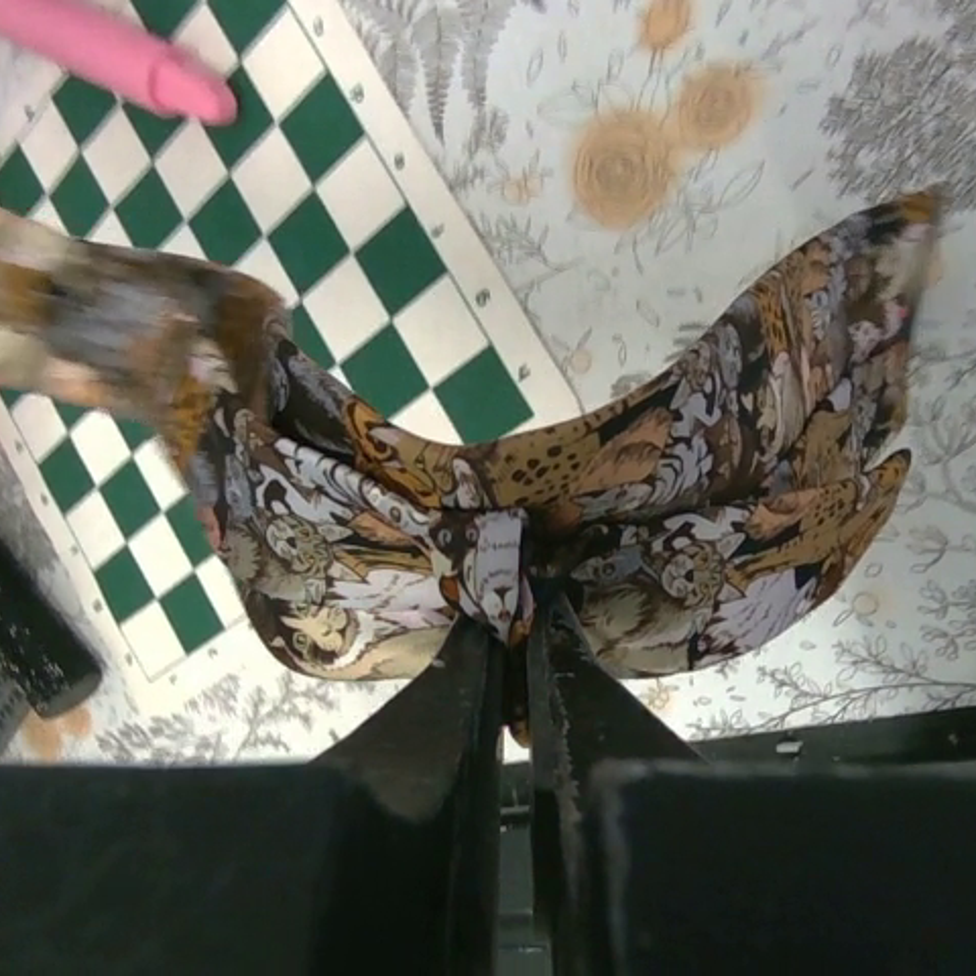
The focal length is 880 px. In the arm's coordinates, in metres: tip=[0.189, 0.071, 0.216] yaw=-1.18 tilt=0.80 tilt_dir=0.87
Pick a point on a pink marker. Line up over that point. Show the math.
Pink marker: pixel (98, 45)
Spot straight below the gripper: (765, 453)
Offset right in the image ≈ -0.311 m
Offset up in the image ≈ 0.183 m
Image right, in the arm's axes = (cos(yaw), sin(yaw)) = (cos(-1.18), sin(-1.18)) = (0.381, -0.925)
Image up, in the arm's axes = (-sin(yaw), cos(yaw)) = (0.925, 0.381)
Move = offset right × image right + offset up × image up = -0.311 × (0.381, -0.925) + 0.183 × (0.925, 0.381) = (0.051, 0.357) m
Target = tip + move = (0.189, 0.071) + (0.051, 0.357) = (0.240, 0.428) m
Length of the move = √(0.051² + 0.357²) = 0.361 m
Lined up already (within 0.02 m)? 0.361 ≥ 0.02, so no
